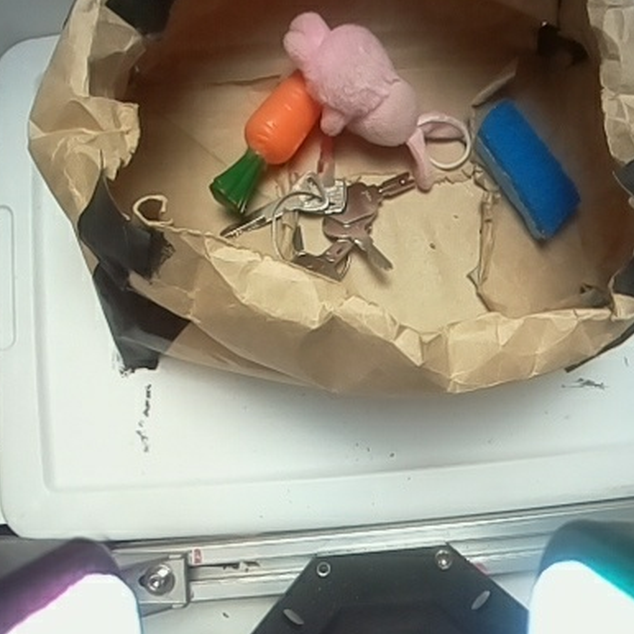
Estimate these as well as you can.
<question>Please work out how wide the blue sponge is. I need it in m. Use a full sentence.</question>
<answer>The blue sponge is roughly 0.031 m across.</answer>
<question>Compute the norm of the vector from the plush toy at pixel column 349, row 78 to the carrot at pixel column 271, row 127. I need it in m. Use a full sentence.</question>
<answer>A straight line from the plush toy to the carrot would be 0.046 m long.</answer>
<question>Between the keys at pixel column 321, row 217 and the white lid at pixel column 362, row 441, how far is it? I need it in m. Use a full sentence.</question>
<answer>The actual distance between the white lid and the keys is close to 0.124 m.</answer>
